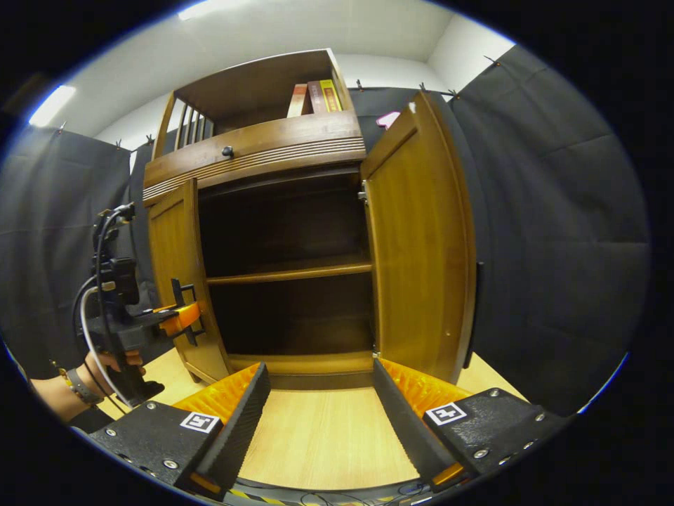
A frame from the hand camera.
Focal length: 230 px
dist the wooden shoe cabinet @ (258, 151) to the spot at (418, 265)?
16.0 in
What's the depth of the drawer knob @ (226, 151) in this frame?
15.5 in
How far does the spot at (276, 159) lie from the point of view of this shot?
16.3 in
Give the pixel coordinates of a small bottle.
not visible
